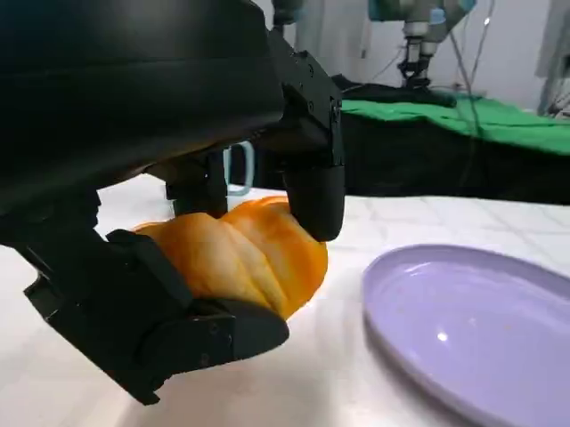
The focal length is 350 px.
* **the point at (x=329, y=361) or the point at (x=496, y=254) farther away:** point at (x=496, y=254)
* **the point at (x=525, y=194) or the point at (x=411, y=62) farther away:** point at (x=411, y=62)
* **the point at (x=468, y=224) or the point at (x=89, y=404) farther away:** point at (x=468, y=224)
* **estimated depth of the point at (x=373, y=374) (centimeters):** 21.5
